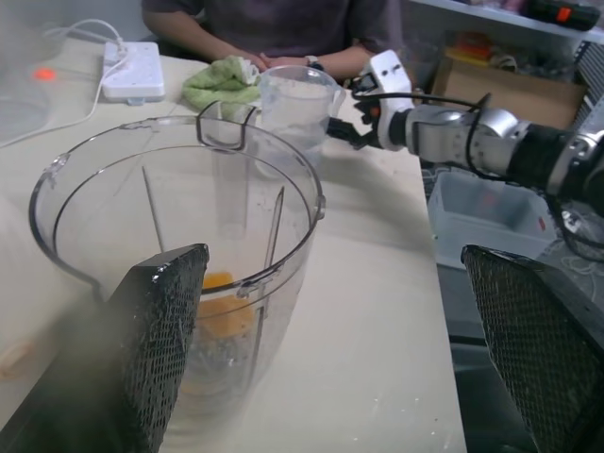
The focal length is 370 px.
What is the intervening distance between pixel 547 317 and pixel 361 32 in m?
0.926

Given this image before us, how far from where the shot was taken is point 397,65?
451 mm

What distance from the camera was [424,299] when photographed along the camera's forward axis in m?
0.365

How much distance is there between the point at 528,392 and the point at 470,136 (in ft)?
1.169

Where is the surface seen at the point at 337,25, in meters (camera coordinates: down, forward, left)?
(-0.471, 0.861, -0.089)

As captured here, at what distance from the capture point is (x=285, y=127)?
446 mm

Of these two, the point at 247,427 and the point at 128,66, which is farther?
the point at 128,66

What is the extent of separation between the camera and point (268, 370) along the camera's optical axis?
0.293 meters

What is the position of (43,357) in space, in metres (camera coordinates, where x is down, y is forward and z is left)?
(0.097, 0.279, 0.192)

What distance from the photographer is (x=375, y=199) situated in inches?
18.56

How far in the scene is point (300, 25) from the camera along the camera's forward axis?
0.849m

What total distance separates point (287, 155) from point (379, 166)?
33.9 cm

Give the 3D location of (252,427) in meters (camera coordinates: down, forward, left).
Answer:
(0.142, 0.263, 0.033)

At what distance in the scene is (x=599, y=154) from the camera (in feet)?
1.028

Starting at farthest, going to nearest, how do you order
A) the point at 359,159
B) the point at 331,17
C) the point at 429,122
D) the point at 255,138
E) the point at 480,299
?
1. the point at 331,17
2. the point at 359,159
3. the point at 429,122
4. the point at 255,138
5. the point at 480,299

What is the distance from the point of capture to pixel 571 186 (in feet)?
1.075

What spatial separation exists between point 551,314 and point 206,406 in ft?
0.847

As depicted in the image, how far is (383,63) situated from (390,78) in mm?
20

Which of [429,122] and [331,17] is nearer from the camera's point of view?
[429,122]

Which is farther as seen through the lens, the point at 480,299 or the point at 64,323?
the point at 64,323

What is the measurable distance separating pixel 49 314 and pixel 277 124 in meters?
0.302

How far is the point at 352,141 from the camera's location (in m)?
0.498

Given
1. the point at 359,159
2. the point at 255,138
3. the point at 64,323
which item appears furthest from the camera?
the point at 359,159
